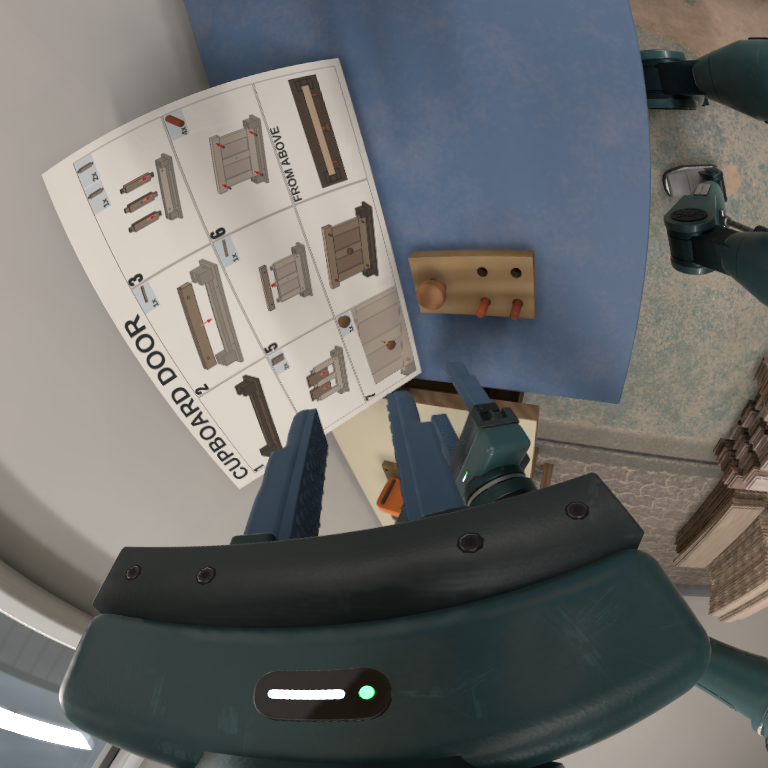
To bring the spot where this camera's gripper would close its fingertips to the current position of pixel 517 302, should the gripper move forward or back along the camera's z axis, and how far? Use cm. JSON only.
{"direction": "forward", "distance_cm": 19.4}

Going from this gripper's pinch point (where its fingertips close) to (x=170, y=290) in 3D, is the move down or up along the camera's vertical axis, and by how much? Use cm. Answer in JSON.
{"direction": "up", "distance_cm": 10.2}

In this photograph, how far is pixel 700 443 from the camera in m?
1.11

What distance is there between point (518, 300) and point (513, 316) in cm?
2.6

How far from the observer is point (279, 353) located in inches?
14.73

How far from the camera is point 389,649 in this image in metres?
0.04

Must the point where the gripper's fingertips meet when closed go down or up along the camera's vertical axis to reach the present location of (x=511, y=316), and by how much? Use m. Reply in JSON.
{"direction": "up", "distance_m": 0.084}

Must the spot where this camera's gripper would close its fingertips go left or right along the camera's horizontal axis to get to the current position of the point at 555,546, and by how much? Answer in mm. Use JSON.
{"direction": "right", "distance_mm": 40}

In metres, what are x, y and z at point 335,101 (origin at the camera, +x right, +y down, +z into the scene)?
(-0.049, -0.283, 0.274)

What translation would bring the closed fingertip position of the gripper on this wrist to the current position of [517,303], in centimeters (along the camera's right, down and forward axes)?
(15.1, -9.9, 19.3)

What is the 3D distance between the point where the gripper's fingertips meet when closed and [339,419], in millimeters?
317

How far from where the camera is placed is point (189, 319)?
30.2cm

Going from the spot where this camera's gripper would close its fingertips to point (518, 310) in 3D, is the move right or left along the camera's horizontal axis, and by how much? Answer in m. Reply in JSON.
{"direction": "right", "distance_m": 0.148}

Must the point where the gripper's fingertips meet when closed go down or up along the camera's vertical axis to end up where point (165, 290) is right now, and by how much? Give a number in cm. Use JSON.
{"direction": "up", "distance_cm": 10.2}

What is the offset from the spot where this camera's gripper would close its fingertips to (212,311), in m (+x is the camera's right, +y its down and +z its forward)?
(-0.155, -0.086, 0.161)

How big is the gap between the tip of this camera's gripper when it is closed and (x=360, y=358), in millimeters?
292

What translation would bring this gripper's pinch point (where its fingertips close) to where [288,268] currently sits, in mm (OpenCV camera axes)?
(-85, -133, 186)

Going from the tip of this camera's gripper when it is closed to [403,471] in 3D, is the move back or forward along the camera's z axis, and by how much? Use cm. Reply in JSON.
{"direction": "back", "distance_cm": 5.3}
